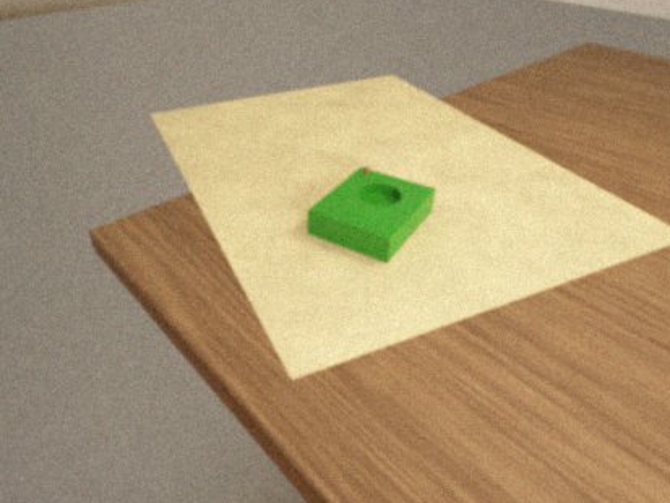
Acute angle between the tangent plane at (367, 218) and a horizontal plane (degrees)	0
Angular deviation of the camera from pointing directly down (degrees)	53
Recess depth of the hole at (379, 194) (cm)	1.1
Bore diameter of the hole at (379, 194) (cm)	4.4
